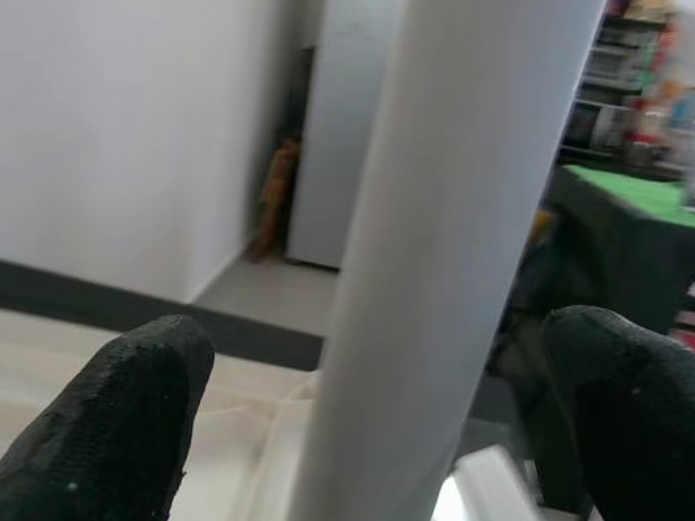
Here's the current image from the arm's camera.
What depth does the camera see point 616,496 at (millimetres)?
Approximately 75 millimetres

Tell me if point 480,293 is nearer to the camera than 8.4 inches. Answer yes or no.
Yes

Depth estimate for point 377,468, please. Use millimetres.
Approximately 92 millimetres

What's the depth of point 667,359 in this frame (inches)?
Approximately 3.0 inches

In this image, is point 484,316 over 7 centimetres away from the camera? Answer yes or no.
Yes

